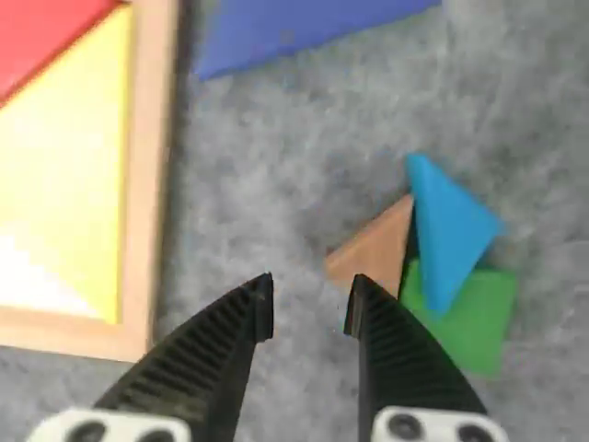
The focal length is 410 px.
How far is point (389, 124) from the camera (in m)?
0.119
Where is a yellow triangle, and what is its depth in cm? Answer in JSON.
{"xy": [64, 124], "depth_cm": 11.1}
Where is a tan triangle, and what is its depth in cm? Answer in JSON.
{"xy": [373, 253], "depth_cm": 12.7}
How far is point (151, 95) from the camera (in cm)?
10.8
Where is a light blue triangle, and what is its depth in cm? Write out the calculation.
Location: (456, 227)
Opposite edges: (417, 235), (502, 224)
Span in the image = √((502 − 417)² + (235 − 224)²) = 86 px
Real span ≈ 2.5 cm
Depth = focal length × real span ÷ span in the image = 410 × 2.5 ÷ 86 = 11.9 cm
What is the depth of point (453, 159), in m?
0.123
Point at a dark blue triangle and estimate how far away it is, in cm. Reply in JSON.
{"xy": [250, 32], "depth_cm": 10.2}
